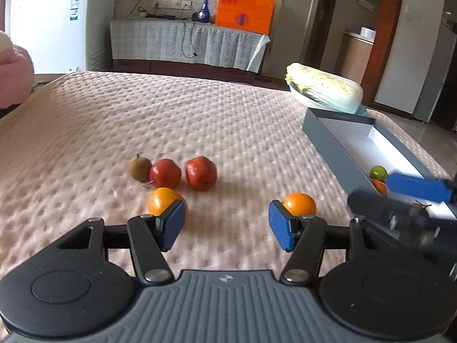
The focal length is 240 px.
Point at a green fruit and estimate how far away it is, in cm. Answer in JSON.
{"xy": [378, 171], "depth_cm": 28.4}
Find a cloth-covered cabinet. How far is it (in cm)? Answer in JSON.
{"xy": [187, 44], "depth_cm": 162.4}
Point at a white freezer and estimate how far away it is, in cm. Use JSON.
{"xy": [61, 21], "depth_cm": 120.3}
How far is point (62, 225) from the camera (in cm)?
16.7
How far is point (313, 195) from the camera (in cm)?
26.5
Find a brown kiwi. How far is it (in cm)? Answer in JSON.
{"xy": [139, 168], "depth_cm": 23.1}
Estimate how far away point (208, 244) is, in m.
0.191
